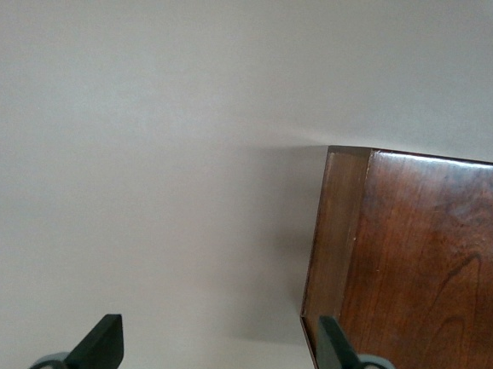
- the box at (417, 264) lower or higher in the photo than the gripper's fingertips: higher
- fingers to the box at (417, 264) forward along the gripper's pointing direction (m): 0.25
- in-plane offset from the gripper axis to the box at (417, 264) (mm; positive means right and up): (235, -32)
